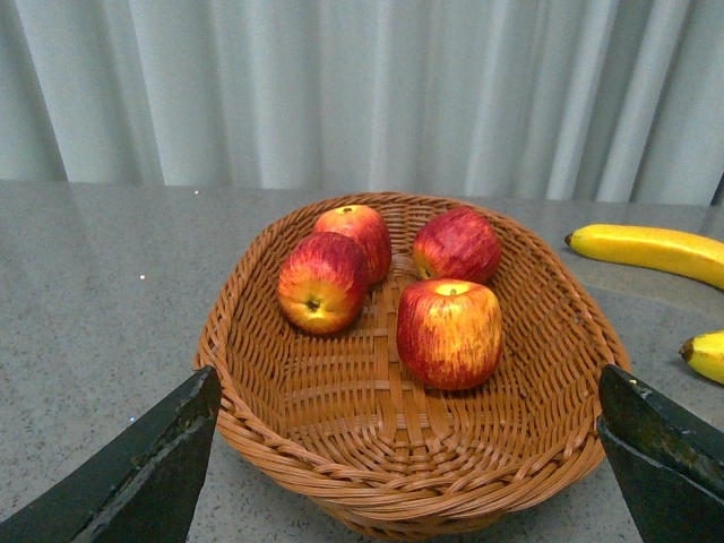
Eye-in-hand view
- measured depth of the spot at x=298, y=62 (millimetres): 603
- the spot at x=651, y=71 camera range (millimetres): 568
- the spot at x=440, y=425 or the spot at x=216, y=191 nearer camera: spot at x=440, y=425
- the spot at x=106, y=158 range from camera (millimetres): 677
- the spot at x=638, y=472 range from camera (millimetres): 85
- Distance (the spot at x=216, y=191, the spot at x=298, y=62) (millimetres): 212
